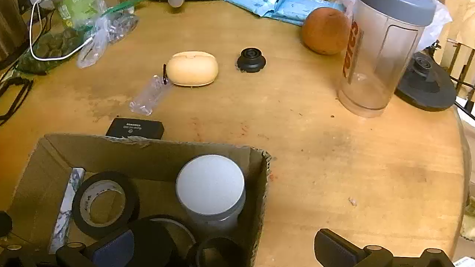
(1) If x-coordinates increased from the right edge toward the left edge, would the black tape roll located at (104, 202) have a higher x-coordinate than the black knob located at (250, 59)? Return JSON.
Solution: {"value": "yes"}
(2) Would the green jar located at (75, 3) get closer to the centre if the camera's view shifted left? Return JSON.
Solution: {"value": "yes"}
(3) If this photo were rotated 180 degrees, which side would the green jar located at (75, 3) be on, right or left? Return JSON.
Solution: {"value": "right"}
